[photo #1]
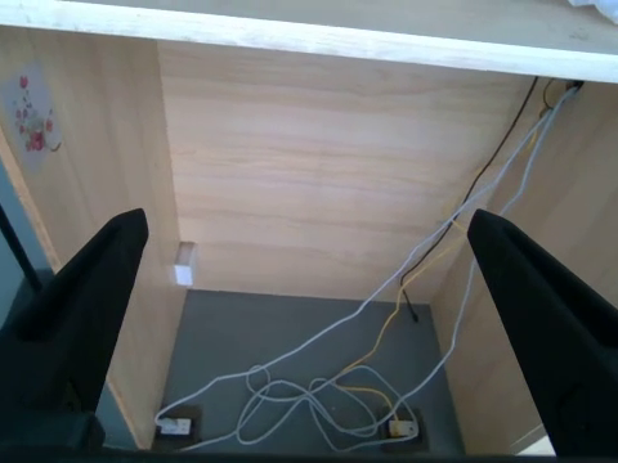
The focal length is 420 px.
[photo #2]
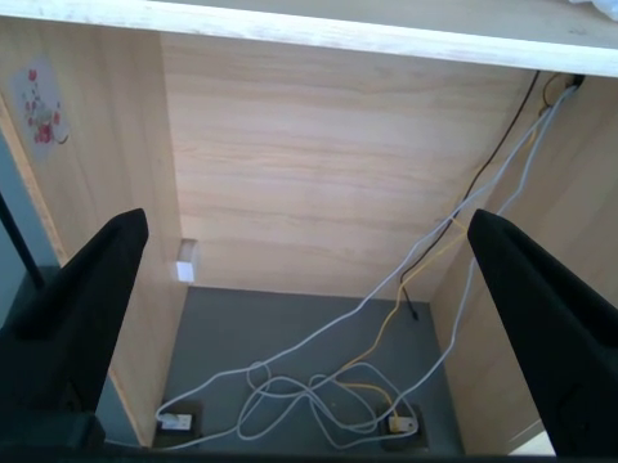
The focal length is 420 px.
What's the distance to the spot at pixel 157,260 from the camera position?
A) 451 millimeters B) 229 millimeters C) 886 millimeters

C) 886 millimeters

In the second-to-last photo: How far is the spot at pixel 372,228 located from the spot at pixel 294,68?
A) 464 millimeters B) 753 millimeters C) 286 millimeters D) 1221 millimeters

A) 464 millimeters

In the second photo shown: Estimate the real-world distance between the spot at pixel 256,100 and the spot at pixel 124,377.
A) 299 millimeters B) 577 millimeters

B) 577 millimeters

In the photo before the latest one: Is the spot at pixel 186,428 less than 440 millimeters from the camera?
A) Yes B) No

B) No

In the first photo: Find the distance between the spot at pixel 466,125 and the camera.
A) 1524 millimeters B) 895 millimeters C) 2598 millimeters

B) 895 millimeters

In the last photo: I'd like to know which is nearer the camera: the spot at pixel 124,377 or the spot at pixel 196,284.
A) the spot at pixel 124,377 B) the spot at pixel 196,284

A) the spot at pixel 124,377

